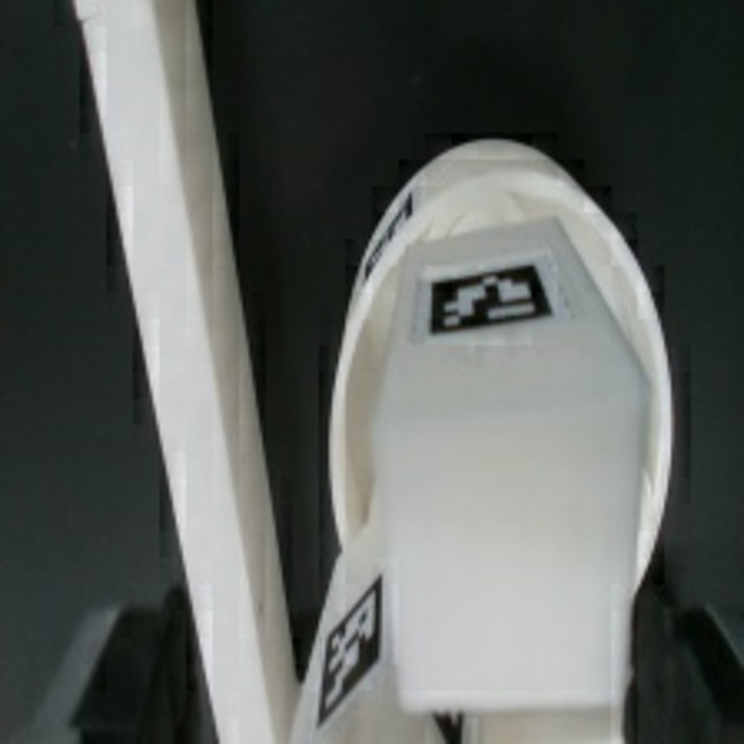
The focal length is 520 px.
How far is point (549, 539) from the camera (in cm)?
8.0
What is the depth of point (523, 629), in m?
0.08
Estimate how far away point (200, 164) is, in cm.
16.3
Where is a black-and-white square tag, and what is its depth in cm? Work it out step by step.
Location: (516, 293)
Endpoints: (432, 308), (544, 288)
Span in the image = √((544 − 432)² + (308 − 288)²) = 114 px
Real span ≈ 2.2 cm
Depth = focal length × real span / span in the image = 520 × 2.2 / 114 = 10.0 cm
